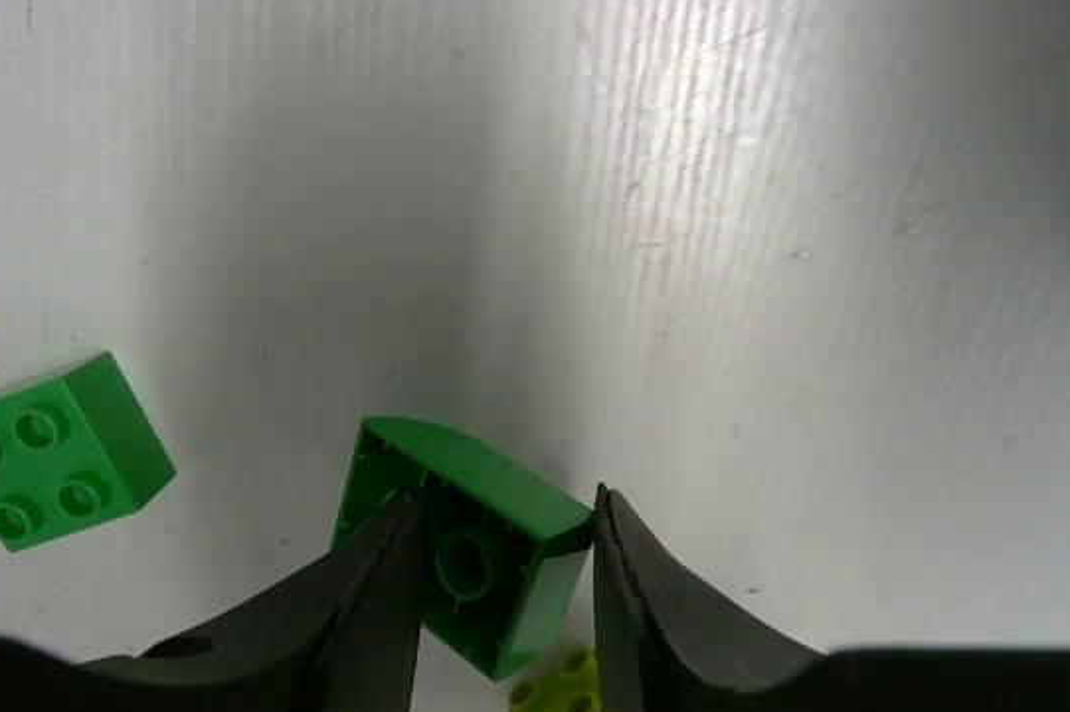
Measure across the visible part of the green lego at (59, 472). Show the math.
Actual size: about 3.1 cm
Edge pixels: (26, 386), (82, 530)
Apparent size = sqrt((82 - 26)^2 + (530 - 386)^2) = 155 px
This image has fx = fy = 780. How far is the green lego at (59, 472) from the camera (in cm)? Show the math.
Distance from the camera = focal length * actual size / apparent size = 780 * 3.1 / 155 = 15.6 cm
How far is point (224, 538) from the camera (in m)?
0.184
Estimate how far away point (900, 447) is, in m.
0.178
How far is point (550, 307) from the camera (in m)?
0.166
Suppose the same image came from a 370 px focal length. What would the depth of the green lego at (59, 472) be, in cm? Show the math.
Distance from the camera = focal length * actual size / apparent size = 370 * 3.1 / 155 = 7.4 cm
